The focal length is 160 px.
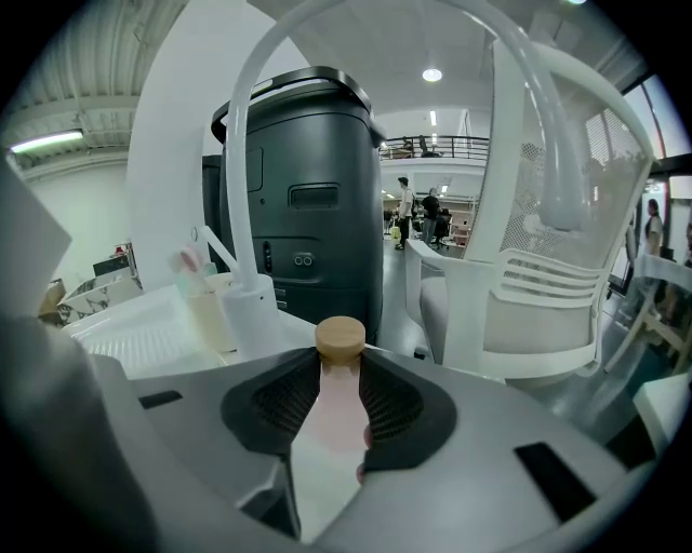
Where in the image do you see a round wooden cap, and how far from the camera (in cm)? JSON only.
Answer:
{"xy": [340, 338], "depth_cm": 10.1}

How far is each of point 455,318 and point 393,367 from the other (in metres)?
0.217

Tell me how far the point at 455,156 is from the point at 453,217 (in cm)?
183.5

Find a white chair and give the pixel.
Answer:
[542,291]

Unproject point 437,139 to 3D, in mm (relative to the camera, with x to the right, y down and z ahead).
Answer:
(2765, -3944, 3644)

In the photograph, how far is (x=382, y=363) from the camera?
0.083 m

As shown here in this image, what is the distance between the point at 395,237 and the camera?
4002 millimetres

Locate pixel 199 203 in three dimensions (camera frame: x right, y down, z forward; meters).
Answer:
(-0.466, -0.223, 0.399)

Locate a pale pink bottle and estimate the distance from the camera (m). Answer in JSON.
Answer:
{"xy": [331, 421], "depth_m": 0.107}

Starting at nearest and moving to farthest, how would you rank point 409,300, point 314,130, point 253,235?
point 314,130 → point 253,235 → point 409,300

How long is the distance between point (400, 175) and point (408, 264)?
16.865ft

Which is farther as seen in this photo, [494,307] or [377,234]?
[377,234]

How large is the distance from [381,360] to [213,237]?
0.199 metres

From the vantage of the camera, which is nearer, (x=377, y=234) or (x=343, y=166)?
(x=343, y=166)

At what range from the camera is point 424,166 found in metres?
4.024

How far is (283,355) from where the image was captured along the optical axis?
9.0cm

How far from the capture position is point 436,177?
159.27 inches

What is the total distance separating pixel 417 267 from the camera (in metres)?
0.479

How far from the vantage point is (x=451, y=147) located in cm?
346.1

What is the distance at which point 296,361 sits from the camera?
85 millimetres
